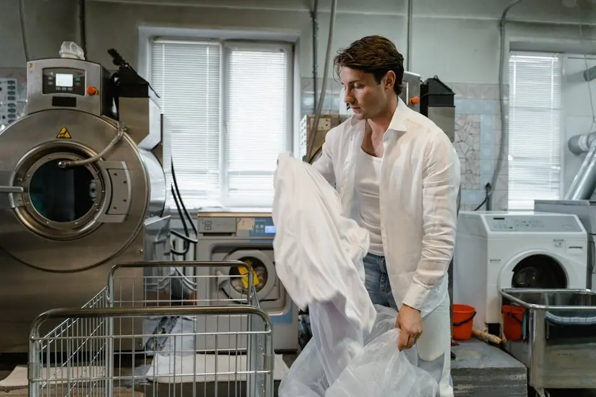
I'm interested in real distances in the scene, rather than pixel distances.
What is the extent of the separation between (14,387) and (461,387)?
2177 mm

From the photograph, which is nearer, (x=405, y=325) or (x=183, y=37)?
(x=405, y=325)

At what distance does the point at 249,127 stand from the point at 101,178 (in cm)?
160

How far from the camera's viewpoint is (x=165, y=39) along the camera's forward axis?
348cm

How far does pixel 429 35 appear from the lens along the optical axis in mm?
3482

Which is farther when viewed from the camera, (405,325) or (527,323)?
(527,323)

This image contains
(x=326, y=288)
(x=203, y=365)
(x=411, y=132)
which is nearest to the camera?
(x=326, y=288)

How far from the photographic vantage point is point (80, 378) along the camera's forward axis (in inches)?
38.5

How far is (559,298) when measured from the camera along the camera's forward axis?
2.48m

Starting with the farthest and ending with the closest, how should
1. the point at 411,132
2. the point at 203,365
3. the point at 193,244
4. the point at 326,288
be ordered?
the point at 193,244 → the point at 203,365 → the point at 411,132 → the point at 326,288

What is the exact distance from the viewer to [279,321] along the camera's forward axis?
97.4 inches

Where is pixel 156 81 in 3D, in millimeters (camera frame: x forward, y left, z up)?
(3492, 1155, 956)

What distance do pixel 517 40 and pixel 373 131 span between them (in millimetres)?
2864

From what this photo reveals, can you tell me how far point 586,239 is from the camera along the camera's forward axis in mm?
2574

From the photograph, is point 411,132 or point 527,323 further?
point 527,323

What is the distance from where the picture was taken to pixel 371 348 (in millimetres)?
1174

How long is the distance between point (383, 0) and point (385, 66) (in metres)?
2.59

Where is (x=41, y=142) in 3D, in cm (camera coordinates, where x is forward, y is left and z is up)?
(218, 131, 28)

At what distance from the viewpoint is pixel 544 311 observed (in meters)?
2.18

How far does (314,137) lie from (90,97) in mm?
1228

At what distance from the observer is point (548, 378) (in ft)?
7.24

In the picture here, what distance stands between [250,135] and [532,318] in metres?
2.42

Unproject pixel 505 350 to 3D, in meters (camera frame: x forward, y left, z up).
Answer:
(2.47, -1.19, -0.88)
